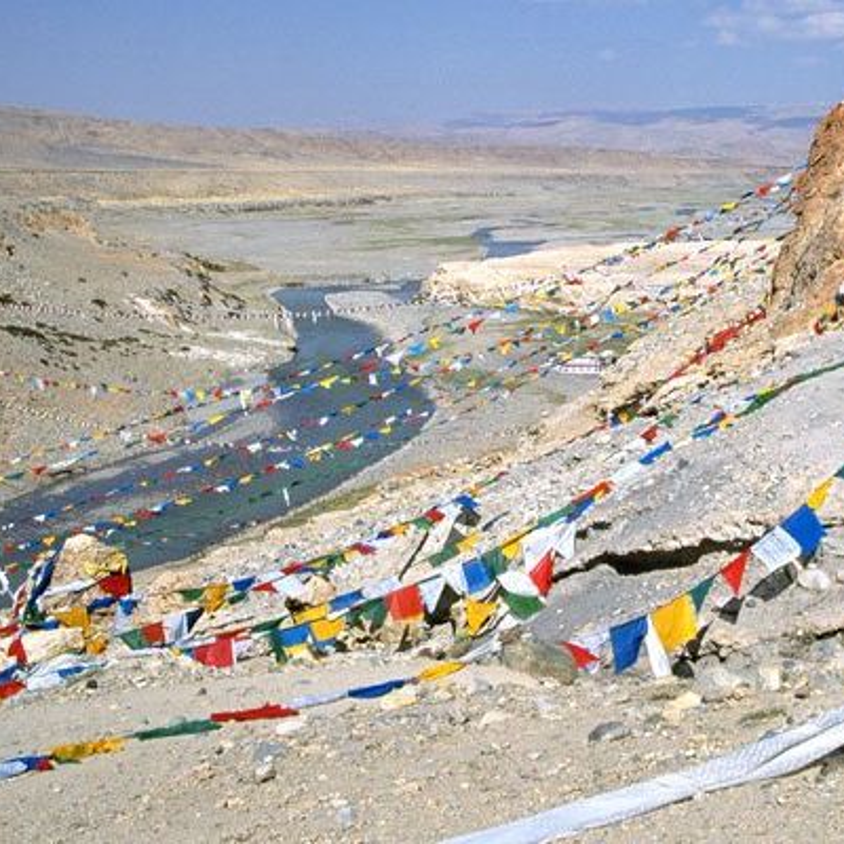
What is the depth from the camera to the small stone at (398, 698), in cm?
919.5
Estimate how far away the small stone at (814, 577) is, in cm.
850.0
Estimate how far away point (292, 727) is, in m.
8.92
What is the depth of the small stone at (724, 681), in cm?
805.5
